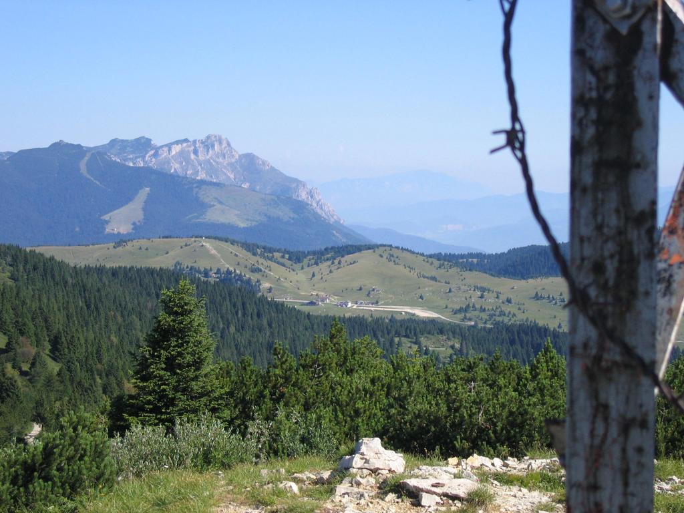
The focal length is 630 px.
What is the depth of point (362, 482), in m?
9.289
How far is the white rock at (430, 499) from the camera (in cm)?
825.8
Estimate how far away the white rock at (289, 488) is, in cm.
935.9
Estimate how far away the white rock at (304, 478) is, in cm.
1020.3
